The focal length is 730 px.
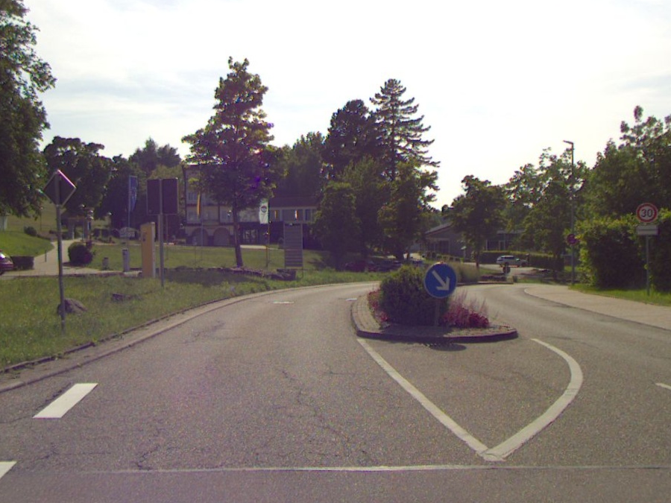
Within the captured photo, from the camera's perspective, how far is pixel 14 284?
15505 millimetres

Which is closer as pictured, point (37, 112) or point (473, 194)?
point (37, 112)

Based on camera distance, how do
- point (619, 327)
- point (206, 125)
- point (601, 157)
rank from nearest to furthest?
point (619, 327) < point (206, 125) < point (601, 157)

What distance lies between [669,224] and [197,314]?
1953 cm

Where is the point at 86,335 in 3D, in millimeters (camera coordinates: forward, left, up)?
(10395, 3645, -1184)

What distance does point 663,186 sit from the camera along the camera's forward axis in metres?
38.0

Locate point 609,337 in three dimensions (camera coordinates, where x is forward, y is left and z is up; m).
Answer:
(12.85, -4.45, -1.35)

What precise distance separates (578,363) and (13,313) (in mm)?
7768

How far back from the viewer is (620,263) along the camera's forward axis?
34157mm

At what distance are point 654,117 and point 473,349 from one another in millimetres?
33606

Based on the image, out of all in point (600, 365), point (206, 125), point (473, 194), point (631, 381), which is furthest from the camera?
point (473, 194)

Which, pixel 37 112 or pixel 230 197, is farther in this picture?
pixel 37 112

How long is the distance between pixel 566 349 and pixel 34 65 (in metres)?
42.7

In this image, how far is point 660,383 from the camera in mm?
8528

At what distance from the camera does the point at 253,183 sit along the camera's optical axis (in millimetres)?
35163

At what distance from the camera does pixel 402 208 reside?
57.3m

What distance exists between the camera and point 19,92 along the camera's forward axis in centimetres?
4567

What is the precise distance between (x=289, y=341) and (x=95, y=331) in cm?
296

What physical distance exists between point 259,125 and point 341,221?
146ft

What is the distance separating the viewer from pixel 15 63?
46507 millimetres

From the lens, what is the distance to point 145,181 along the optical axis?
20977 mm

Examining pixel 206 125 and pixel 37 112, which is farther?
pixel 37 112

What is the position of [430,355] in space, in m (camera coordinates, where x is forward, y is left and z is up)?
(9.89, -1.21, -1.30)
